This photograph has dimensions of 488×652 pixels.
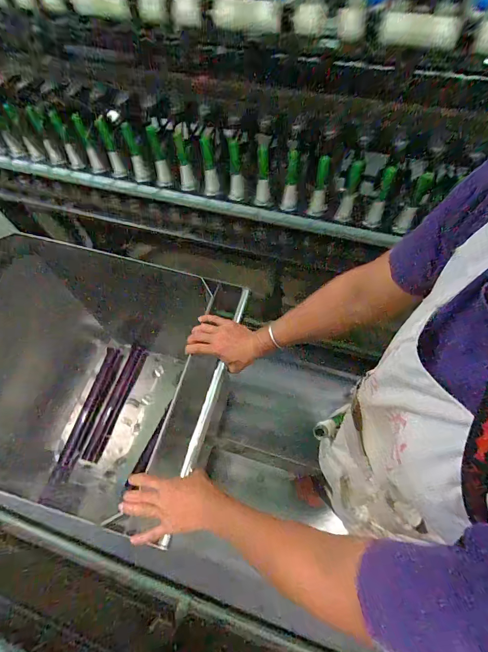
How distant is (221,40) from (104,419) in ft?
4.025

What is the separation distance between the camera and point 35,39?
769 mm

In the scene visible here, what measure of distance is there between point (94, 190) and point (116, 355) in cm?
63.0

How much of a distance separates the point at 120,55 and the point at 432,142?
66.4cm

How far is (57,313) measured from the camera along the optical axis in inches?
46.65

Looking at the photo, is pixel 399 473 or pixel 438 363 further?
pixel 399 473

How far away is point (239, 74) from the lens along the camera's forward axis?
614 millimetres

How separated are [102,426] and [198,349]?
866mm

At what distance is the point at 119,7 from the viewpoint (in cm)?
61.5

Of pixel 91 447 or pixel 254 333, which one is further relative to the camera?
pixel 91 447

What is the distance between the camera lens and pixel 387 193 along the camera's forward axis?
731 mm

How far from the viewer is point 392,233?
78.1 centimetres

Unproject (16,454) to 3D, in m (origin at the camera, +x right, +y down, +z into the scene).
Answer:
(-0.802, 0.452, 1.168)

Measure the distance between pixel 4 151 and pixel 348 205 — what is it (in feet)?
3.473

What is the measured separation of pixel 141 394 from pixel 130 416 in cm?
9.4

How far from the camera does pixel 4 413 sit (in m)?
1.169

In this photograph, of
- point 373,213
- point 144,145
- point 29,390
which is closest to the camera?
point 373,213

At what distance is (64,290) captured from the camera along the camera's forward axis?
1.142m

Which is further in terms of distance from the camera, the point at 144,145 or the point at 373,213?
the point at 144,145

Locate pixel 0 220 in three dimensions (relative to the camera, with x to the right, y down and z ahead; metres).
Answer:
(-1.203, -0.520, 1.650)

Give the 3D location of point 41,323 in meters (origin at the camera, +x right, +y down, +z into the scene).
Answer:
(-0.716, -0.009, 1.177)

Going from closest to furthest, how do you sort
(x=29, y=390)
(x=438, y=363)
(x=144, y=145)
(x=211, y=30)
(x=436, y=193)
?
(x=438, y=363), (x=211, y=30), (x=436, y=193), (x=144, y=145), (x=29, y=390)

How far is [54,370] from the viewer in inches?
49.56
